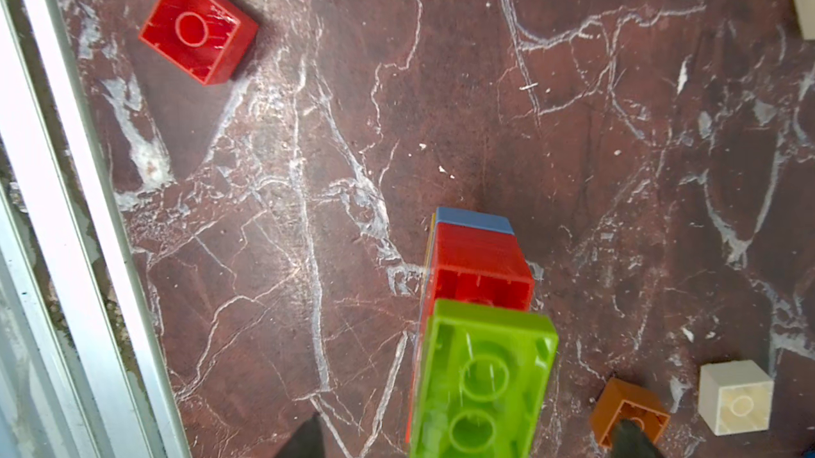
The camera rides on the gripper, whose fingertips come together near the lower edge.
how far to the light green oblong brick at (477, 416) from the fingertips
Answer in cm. 2.1
